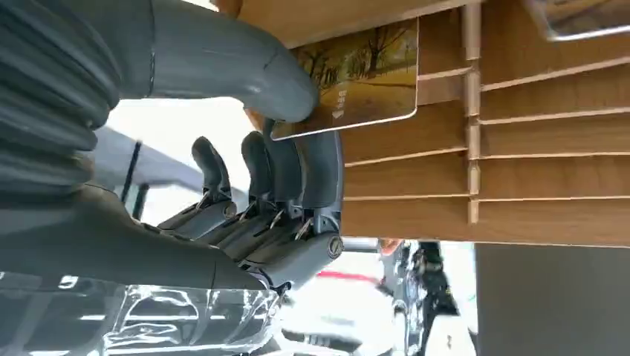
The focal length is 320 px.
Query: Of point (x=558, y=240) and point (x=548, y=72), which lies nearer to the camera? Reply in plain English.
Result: Between point (x=548, y=72) and point (x=558, y=240), the nearer to the camera turns out to be point (x=548, y=72).
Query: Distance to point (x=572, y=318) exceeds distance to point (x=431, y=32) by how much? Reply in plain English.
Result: Compared with point (x=431, y=32), point (x=572, y=318) is farther from the lens by 8.4 cm.
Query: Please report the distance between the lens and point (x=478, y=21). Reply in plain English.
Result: From the lens, point (x=478, y=21) is about 10.9 cm away.
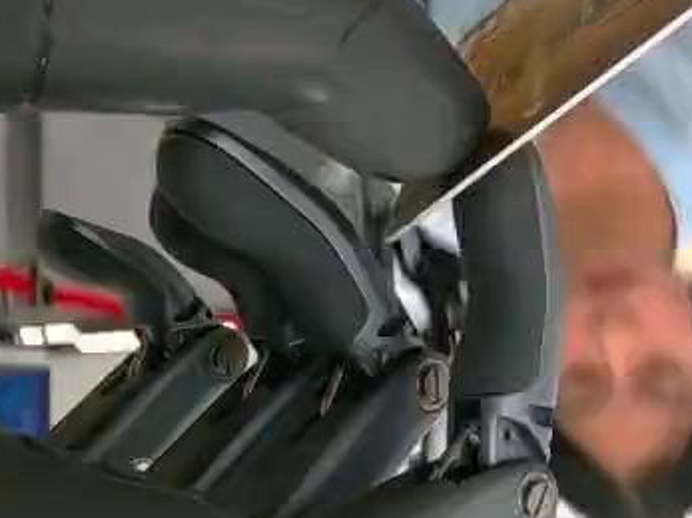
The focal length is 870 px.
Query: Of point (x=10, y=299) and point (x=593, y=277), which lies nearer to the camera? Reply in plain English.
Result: Between point (x=593, y=277) and point (x=10, y=299), the nearer to the camera turns out to be point (x=593, y=277).
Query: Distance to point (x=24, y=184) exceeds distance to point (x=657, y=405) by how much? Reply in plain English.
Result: Compared with point (x=657, y=405), point (x=24, y=184) is farther from the lens by 129.5 cm.
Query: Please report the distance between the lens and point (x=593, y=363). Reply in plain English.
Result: From the lens, point (x=593, y=363) is about 65.2 cm away.
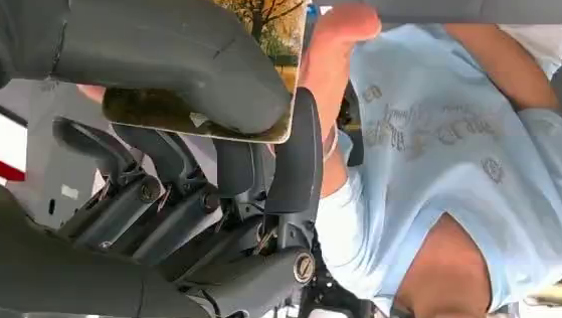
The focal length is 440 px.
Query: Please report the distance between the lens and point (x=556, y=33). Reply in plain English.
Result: From the lens, point (x=556, y=33) is about 71.1 cm away.
